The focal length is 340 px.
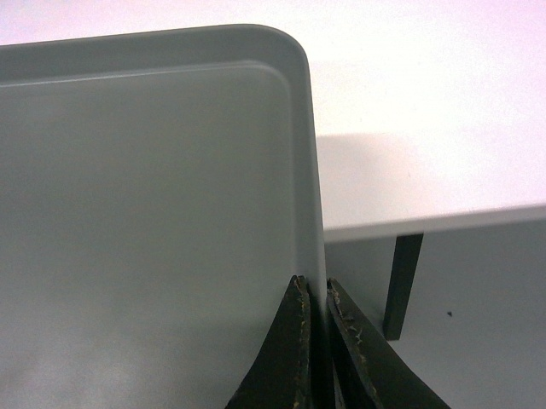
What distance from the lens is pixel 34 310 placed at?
10.9 centimetres

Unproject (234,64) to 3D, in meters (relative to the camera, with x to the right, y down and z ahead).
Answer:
(-0.022, -0.071, 0.166)

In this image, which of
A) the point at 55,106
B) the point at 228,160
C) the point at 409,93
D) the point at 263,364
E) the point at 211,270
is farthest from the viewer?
the point at 409,93

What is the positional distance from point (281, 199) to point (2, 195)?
0.11m

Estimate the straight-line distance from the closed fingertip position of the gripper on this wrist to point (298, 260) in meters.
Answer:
0.01

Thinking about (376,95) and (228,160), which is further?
(376,95)

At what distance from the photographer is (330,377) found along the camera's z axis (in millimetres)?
81

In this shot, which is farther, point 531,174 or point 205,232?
point 531,174

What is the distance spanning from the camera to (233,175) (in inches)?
5.22

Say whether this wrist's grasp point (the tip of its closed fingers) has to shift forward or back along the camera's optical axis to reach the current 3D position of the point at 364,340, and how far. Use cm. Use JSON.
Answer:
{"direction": "back", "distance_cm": 2.8}

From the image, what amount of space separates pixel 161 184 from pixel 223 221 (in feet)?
0.10

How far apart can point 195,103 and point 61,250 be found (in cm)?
8.1

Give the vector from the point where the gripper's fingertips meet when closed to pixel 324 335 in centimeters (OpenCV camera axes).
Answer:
(0.2, 0.9, -1.6)

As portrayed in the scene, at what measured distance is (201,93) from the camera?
15.6cm

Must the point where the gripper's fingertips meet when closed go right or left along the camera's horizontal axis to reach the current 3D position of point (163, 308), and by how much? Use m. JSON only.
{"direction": "left", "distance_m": 0.046}

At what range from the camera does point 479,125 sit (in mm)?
258

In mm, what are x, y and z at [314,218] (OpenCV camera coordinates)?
(11, 3, 109)

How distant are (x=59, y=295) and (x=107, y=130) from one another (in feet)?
0.24

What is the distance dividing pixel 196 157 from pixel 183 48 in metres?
0.07

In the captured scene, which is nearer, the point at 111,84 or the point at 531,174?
the point at 111,84

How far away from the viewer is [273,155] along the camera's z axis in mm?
137

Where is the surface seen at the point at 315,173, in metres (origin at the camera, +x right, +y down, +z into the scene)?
(0.012, -0.012, 0.114)

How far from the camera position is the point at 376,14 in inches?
13.75

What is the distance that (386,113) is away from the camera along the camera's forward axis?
0.27 metres

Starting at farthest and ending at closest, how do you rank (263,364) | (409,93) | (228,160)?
(409,93) > (228,160) > (263,364)

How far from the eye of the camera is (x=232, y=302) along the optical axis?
0.11 m

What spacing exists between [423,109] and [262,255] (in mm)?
219
